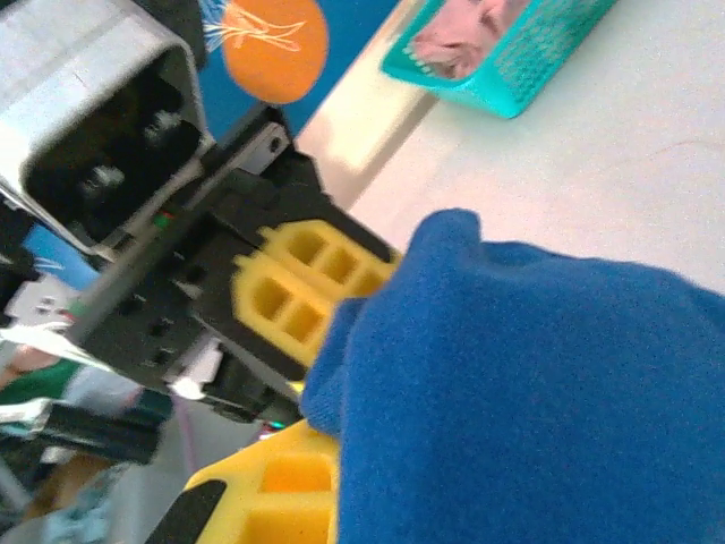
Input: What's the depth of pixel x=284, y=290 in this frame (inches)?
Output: Depth: 5.0 in.
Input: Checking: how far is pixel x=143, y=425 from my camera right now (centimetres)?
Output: I'd say 83.7 cm.
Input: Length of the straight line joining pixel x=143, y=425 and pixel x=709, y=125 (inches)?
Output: I'd say 37.1 in.
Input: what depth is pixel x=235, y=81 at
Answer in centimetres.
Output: 65.8 cm from the camera.
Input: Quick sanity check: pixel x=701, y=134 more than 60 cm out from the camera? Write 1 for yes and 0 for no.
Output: 0
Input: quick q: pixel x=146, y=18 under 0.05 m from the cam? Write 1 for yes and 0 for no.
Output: 0
